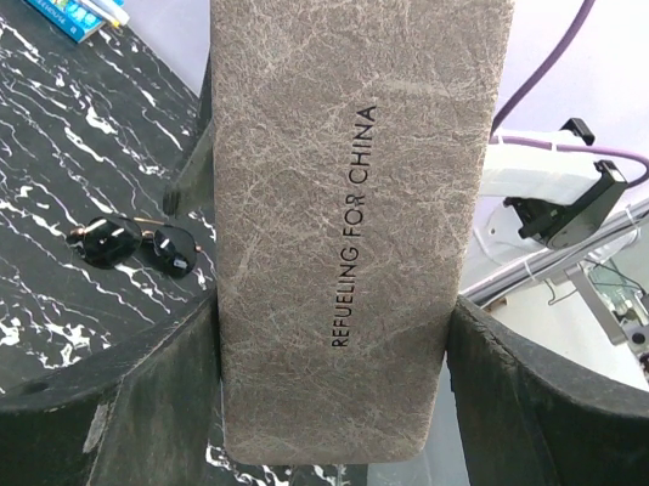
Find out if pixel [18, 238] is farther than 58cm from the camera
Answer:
No.
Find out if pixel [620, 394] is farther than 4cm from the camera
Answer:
Yes.
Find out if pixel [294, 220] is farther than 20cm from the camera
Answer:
No.
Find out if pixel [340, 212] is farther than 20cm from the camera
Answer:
No.
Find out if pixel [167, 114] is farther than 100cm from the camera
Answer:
No.
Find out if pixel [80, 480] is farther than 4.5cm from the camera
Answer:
Yes.
